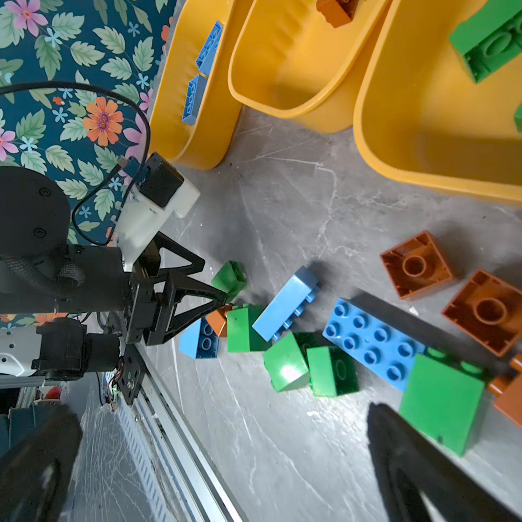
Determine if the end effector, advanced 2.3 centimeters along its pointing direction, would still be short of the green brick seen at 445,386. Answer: Yes
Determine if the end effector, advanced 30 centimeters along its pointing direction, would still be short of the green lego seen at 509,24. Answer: No
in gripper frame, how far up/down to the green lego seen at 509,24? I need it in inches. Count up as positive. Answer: 4.8
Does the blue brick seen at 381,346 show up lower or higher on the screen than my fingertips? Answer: Higher
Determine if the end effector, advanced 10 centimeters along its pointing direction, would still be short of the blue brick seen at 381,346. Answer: No
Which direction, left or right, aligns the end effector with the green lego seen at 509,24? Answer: right
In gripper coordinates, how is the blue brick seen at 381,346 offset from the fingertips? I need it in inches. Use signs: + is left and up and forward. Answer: [-4.4, -2.2, 3.4]
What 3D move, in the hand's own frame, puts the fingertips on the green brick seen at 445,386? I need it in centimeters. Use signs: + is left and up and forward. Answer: [-12.3, -4.5, 4.7]
